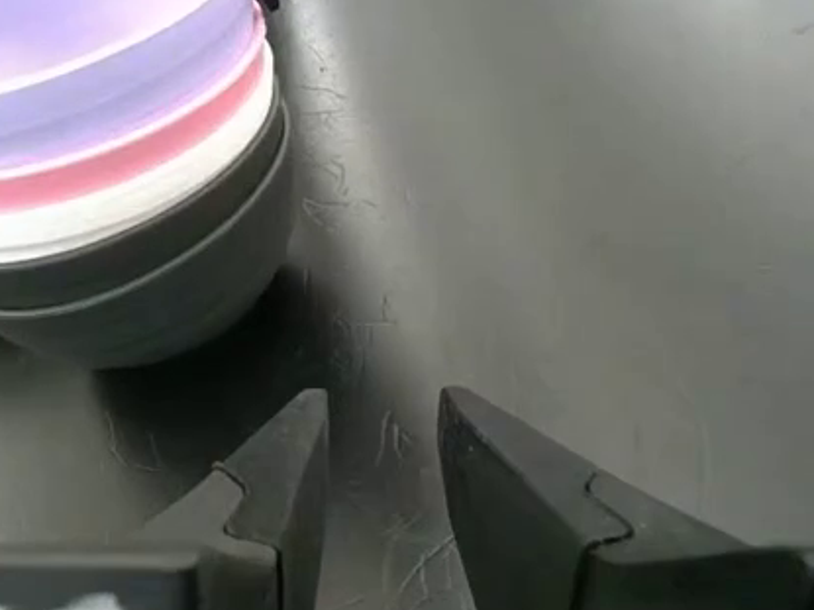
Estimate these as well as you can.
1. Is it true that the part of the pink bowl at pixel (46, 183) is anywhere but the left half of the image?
No
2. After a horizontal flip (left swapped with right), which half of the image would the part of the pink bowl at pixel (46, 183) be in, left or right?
Right
